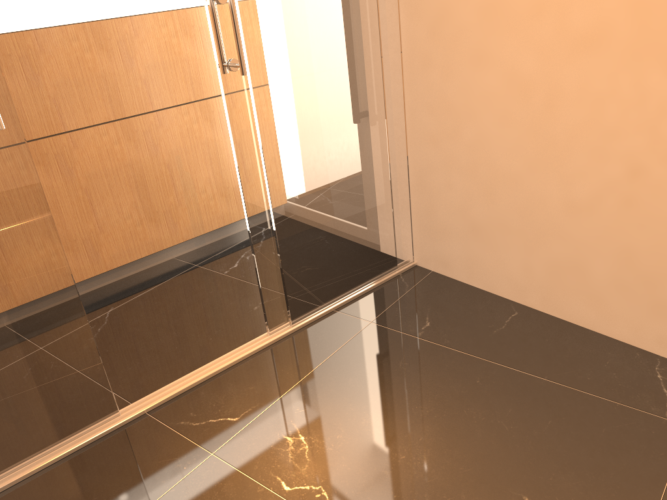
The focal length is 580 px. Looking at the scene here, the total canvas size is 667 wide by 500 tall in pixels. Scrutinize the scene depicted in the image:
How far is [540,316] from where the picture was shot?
267 cm

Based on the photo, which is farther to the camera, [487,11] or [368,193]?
[368,193]

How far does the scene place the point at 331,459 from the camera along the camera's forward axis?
202 cm

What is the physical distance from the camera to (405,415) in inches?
85.8

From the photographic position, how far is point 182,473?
6.70ft

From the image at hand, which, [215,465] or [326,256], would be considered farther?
[326,256]

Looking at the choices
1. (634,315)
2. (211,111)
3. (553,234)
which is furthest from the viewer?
(211,111)

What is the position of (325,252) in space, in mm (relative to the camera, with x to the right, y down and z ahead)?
(-39, 11, 2797)

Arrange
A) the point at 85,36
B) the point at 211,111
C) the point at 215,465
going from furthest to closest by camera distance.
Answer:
the point at 211,111, the point at 85,36, the point at 215,465

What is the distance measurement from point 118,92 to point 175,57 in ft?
1.30

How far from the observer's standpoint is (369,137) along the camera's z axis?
2.79m

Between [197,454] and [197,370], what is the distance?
0.50 m

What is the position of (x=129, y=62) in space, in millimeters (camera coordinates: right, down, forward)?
(-1122, -1032, 3174)

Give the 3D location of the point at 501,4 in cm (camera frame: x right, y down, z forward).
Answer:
(67, -98, 231)

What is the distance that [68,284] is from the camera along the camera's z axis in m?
2.06

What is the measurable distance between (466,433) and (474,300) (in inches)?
36.4

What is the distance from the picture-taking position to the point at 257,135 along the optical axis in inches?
94.2

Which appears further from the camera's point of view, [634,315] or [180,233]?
[180,233]

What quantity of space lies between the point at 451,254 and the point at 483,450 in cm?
124

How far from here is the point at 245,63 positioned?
2.20m

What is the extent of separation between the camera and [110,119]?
3.19 meters

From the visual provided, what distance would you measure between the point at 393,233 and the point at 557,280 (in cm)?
88

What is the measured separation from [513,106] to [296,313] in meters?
1.35
